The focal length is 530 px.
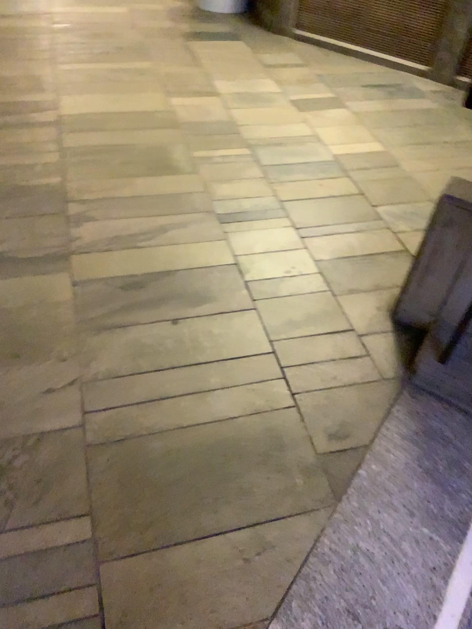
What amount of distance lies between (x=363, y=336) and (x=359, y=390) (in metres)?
0.23

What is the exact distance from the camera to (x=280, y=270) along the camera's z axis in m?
2.00

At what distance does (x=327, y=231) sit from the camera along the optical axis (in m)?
2.21

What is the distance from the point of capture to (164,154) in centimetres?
256

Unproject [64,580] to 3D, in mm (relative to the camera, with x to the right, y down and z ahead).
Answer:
(-380, 604, 1166)

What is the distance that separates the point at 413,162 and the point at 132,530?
2253 millimetres

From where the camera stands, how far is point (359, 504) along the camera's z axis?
1353 mm

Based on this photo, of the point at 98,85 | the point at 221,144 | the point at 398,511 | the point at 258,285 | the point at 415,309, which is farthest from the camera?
the point at 98,85

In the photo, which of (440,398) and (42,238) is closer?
(440,398)

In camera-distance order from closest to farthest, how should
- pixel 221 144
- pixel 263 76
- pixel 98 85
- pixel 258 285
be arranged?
pixel 258 285 → pixel 221 144 → pixel 98 85 → pixel 263 76

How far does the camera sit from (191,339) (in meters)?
1.71

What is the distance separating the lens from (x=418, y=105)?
3.23 meters

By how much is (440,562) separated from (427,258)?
33.7 inches

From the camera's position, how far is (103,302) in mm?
1798

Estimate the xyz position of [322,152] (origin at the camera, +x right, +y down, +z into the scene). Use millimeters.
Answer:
(449, -804, 2715)

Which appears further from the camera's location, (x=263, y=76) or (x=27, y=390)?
(x=263, y=76)

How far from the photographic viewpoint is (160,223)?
2.15 metres

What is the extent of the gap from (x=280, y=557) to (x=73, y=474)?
553 mm

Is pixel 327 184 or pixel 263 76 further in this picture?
pixel 263 76

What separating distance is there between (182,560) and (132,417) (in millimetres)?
413

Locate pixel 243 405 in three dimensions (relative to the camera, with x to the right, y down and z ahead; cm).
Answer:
(2, 29, 154)

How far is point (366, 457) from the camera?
1.45m

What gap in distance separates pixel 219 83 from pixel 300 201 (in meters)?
1.34
